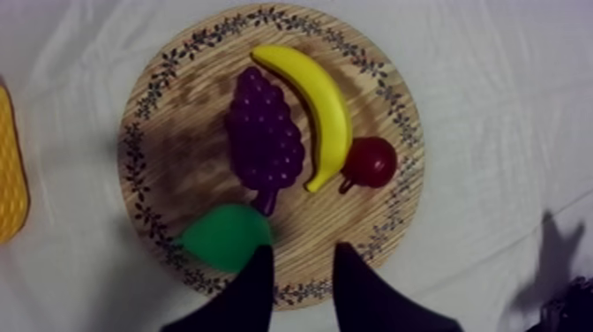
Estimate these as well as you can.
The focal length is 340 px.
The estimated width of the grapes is 67 millimetres.
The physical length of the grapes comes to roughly 110 millimetres.
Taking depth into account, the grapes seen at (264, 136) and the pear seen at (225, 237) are 99 millimetres apart.
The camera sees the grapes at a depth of 305 millimetres.
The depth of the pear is 304 millimetres.
